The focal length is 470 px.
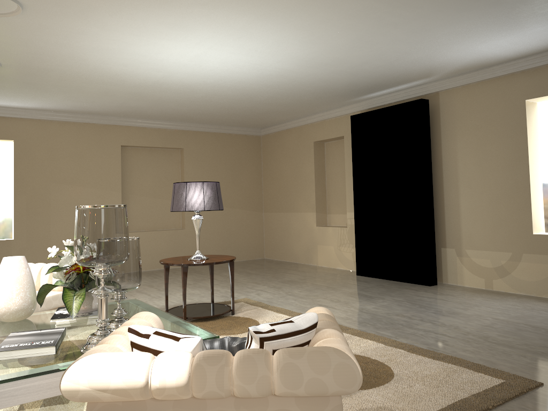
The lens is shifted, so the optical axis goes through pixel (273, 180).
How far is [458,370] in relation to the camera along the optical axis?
266 centimetres

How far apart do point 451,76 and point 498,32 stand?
1386 mm

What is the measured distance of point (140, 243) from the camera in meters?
7.32

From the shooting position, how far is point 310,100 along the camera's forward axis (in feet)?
21.0

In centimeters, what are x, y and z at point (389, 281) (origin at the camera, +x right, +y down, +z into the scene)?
(141, 123, 577)

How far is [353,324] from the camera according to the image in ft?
12.4

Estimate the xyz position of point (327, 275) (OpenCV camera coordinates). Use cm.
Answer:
(72, 128, 638)

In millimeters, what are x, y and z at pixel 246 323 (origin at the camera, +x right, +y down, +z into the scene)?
(-224, 1166, 3852)

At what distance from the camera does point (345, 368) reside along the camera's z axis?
132cm

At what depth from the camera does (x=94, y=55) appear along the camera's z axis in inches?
170

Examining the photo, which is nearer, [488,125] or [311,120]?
[488,125]

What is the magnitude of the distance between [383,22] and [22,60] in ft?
10.7

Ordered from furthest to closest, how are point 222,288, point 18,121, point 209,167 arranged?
1. point 209,167
2. point 18,121
3. point 222,288

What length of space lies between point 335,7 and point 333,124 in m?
3.75

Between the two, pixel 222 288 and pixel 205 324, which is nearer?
pixel 205 324

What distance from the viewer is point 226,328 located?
370 centimetres

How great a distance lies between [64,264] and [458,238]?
4.19 metres

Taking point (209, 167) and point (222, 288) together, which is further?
point (209, 167)

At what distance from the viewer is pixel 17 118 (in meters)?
6.46

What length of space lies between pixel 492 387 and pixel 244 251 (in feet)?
20.3

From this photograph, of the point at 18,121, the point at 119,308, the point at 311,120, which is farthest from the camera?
the point at 311,120

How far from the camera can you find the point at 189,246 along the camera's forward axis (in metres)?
7.78

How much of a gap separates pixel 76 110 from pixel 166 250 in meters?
2.52
